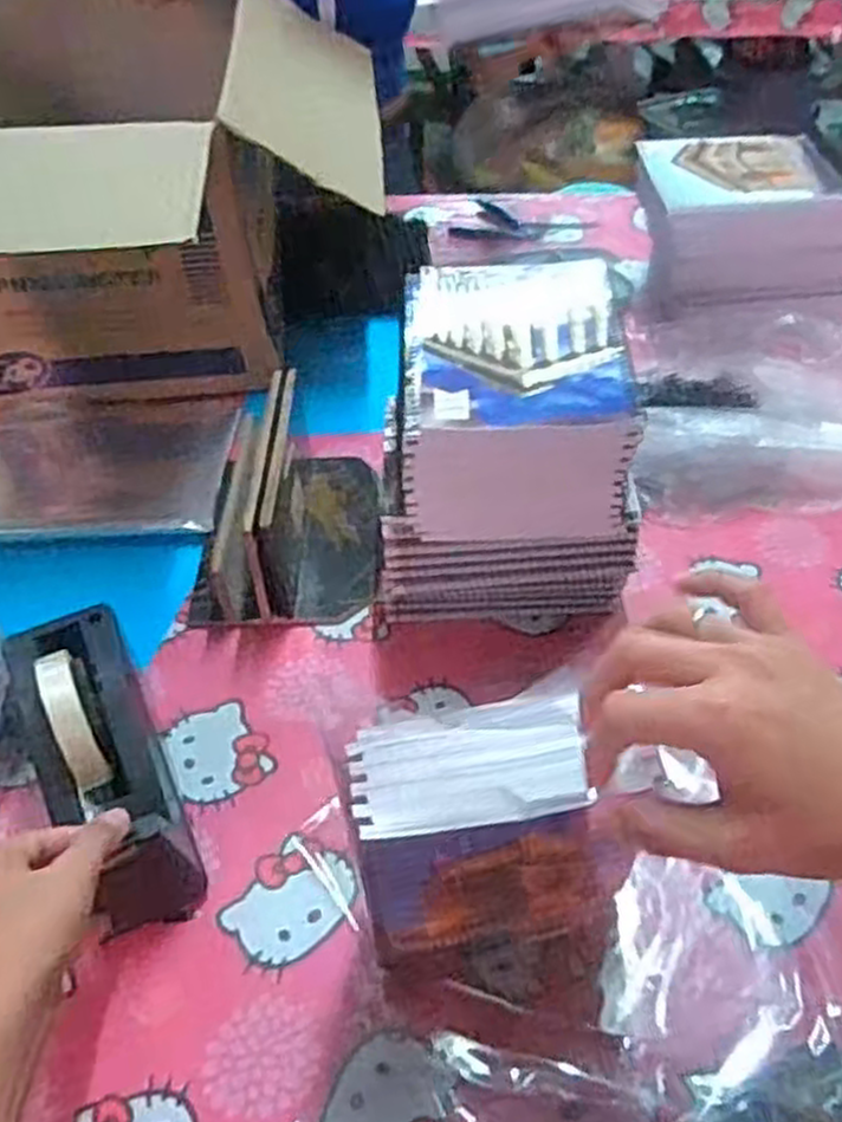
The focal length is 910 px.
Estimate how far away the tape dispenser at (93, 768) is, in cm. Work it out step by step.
Edges: (51, 621), (159, 922)
Actual size: about 21.5 cm
Size in the image = sqrt((159 - 51)^2 + (922 - 621)^2) = 320 px
Distance from the camera = focal length * actual size / size in the image = 910 * 21.5 / 320 = 61.1 cm
